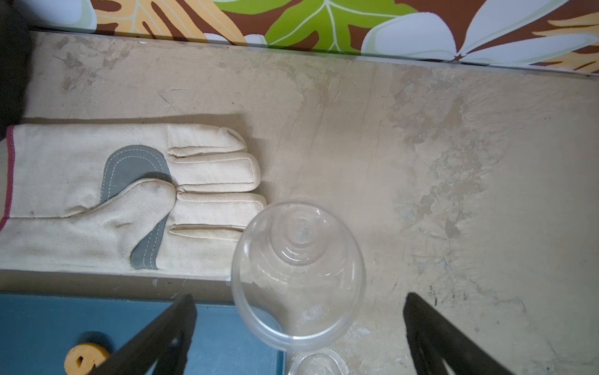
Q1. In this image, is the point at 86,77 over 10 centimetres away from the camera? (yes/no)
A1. yes

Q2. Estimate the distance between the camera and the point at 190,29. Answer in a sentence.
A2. The camera is separated from the point at 190,29 by 23.0 centimetres.

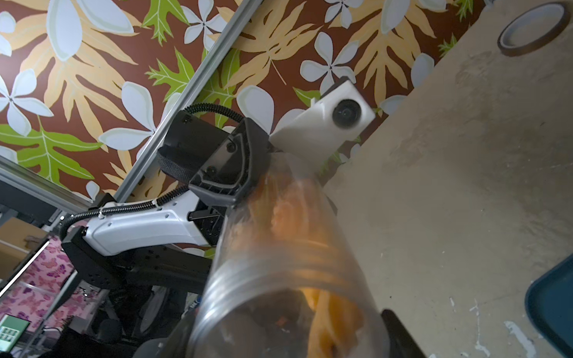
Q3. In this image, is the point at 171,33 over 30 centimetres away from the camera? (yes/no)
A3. yes

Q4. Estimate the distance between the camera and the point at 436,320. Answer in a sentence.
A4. The camera is separated from the point at 436,320 by 35.2 centimetres.

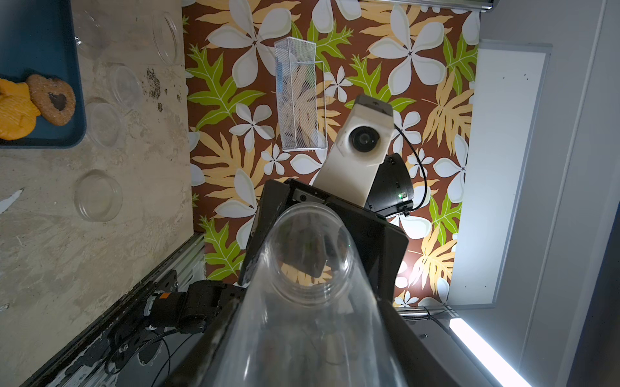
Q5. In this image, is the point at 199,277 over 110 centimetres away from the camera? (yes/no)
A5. no

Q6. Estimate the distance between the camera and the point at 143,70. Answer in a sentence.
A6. The camera is separated from the point at 143,70 by 43.1 centimetres.

